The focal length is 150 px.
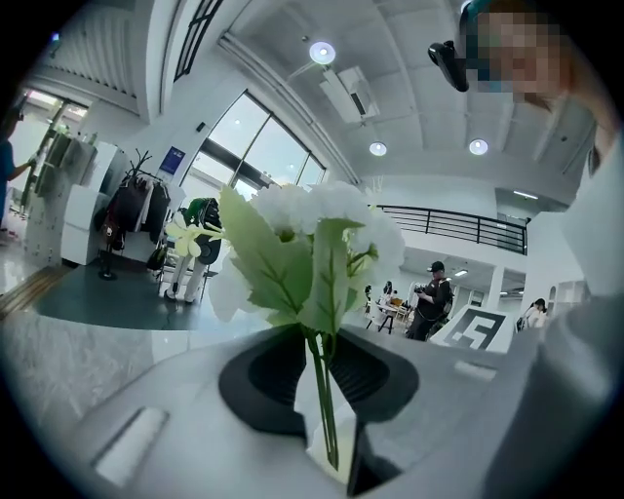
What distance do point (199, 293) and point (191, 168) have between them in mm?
2358

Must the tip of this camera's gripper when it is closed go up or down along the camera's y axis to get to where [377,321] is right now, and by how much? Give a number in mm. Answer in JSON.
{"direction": "down", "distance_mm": 1104}

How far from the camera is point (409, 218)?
157.33 inches

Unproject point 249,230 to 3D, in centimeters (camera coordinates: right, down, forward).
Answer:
(-3.6, -1.2, 7.9)

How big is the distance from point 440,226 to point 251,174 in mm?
5248

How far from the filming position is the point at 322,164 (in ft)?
15.319

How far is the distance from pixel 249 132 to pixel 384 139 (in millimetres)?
4339

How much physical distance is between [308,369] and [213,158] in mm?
3668

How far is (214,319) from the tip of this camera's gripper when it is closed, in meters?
2.117

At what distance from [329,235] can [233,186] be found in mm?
3605

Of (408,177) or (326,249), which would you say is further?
(408,177)

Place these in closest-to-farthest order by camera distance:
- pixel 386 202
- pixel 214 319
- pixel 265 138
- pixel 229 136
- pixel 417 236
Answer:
pixel 214 319 < pixel 229 136 < pixel 265 138 < pixel 417 236 < pixel 386 202

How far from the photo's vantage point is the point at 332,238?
7.4 centimetres

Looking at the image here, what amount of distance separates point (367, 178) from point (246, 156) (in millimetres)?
4312

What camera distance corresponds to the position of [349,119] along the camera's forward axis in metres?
3.190

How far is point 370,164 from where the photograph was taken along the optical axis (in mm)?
5119

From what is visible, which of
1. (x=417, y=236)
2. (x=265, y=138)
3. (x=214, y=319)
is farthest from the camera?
(x=417, y=236)

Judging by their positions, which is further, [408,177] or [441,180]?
[408,177]

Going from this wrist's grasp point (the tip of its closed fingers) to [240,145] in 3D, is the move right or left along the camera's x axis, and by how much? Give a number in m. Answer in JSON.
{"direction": "left", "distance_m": 1.646}

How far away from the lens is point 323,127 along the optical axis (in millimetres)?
3447

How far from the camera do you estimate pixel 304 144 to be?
3.975 meters

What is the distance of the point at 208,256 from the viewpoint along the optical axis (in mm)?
1611

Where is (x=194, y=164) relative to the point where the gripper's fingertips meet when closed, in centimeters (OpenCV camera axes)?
(-232.1, -176.7, 204.7)

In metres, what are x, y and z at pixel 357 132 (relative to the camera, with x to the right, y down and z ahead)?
(1.518, -4.161, 4.170)

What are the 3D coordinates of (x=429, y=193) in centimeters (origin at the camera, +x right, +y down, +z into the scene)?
(363.5, -183.9, 374.9)

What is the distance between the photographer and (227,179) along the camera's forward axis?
9.053 ft
